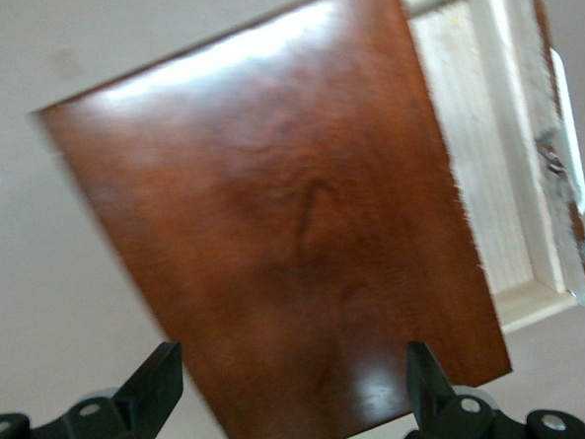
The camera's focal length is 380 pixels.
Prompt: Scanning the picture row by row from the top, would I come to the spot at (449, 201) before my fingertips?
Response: yes

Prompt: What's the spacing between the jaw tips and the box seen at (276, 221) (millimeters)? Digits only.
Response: 130

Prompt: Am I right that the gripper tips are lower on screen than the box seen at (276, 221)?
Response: yes

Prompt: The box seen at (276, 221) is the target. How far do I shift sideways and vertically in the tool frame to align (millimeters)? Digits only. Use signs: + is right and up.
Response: -21, 41

